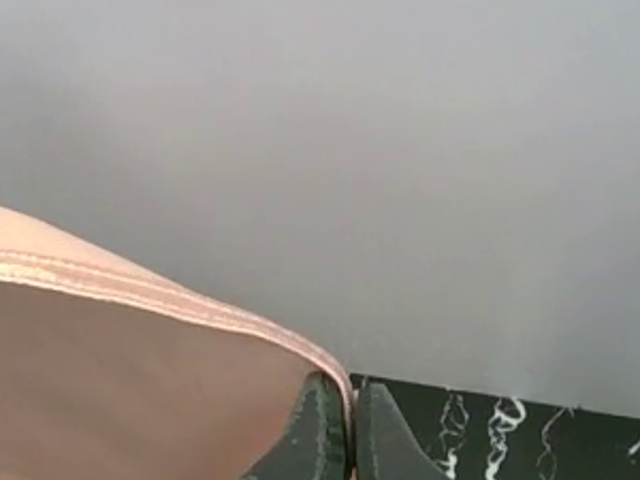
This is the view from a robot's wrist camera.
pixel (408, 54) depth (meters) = 0.526
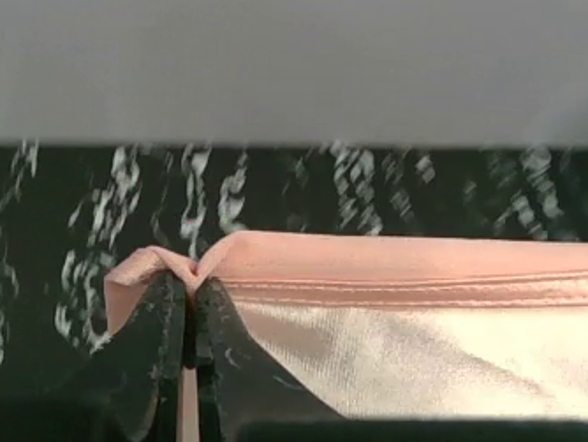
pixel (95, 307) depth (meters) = 0.587
